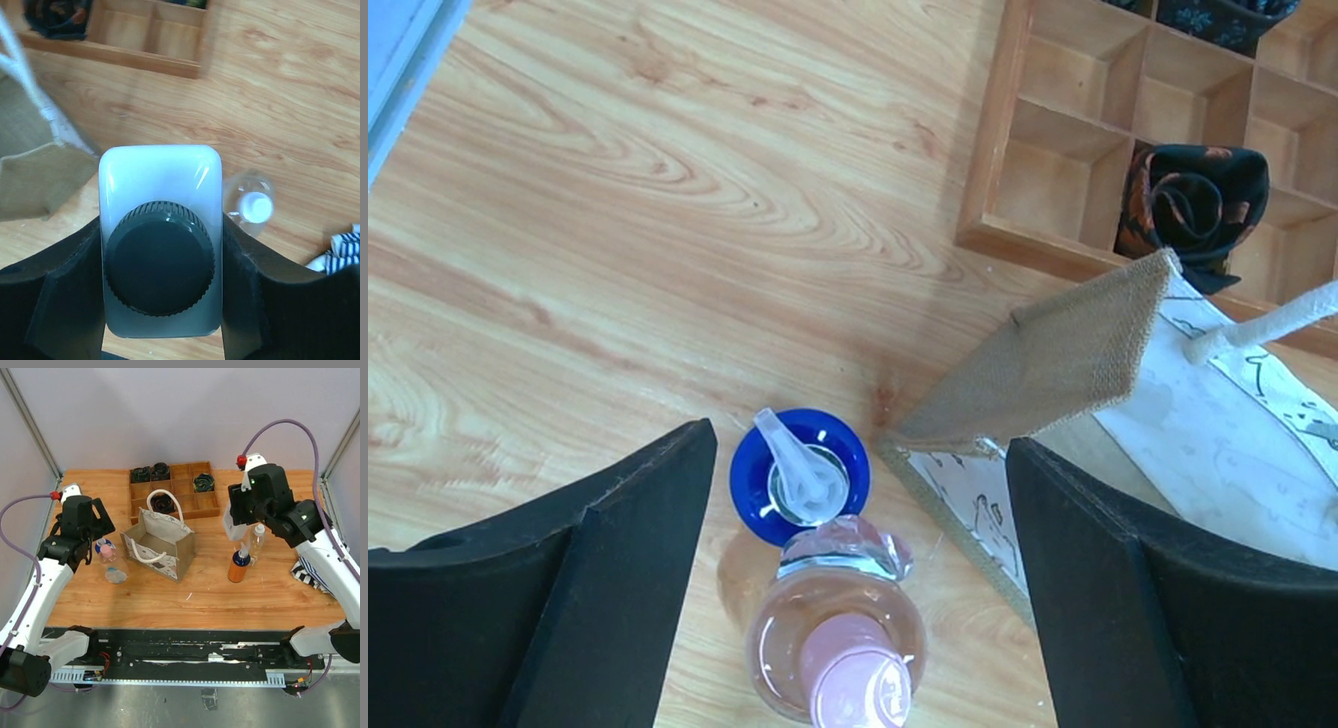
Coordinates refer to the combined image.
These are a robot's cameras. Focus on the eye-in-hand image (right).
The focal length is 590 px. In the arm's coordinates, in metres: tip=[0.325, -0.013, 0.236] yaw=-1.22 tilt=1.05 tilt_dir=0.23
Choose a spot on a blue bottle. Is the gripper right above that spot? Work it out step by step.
Blue bottle: at (800, 478)
Going straight down, the gripper lands at: (819, 451)
Gap right in the image: about -0.011 m
Gap up in the image: about -0.010 m
Image right, in the arm's axes = (cos(yaw), sin(yaw)) = (cos(-1.22), sin(-1.22)) = (0.344, -0.939)
Image up, in the arm's axes = (-sin(yaw), cos(yaw)) = (0.939, 0.344)
Move = gap right * image right + gap up * image up = -0.011 * (0.344, -0.939) + (-0.010) * (0.939, 0.344) = (-0.013, 0.007) m
Target = tip + move = (0.325, -0.013) + (-0.013, 0.007) = (0.312, -0.006) m
Distance to move = sqrt((-0.013)^2 + 0.007^2) = 0.015 m
Lined up (within 0.02 m)? 0.015 < 0.02, so yes
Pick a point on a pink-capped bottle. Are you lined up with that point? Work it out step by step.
Pink-capped bottle: at (840, 660)
Going straight down, the gripper lands at: (819, 451)
Gap right in the image: about 0.000 m
Gap up in the image: about -0.059 m
Image right, in the arm's axes = (cos(yaw), sin(yaw)) = (cos(-1.22), sin(-1.22)) = (0.344, -0.939)
Image up, in the arm's axes = (-sin(yaw), cos(yaw)) = (0.939, 0.344)
Move = gap right * image right + gap up * image up = 0.000 * (0.344, -0.939) + (-0.059) * (0.939, 0.344) = (-0.055, -0.020) m
Target = tip + move = (0.325, -0.013) + (-0.055, -0.020) = (0.270, -0.033) m
Distance to move = sqrt((-0.055)^2 + (-0.020)^2) = 0.059 m
Lined up (within 0.02 m)? 0.059 >= 0.02, so no
